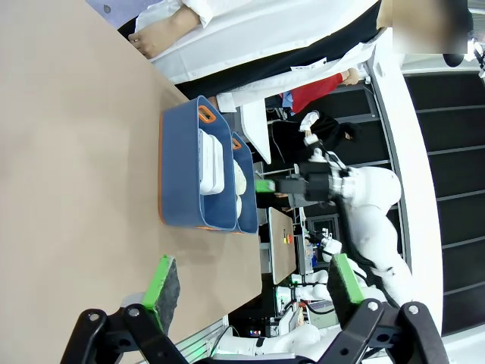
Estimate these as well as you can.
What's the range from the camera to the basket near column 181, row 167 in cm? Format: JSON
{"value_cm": 51.6}

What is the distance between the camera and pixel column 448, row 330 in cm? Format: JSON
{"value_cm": 342.4}

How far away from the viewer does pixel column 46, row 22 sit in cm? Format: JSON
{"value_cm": 27.1}

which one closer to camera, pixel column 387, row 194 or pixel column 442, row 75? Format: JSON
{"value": "pixel column 387, row 194"}

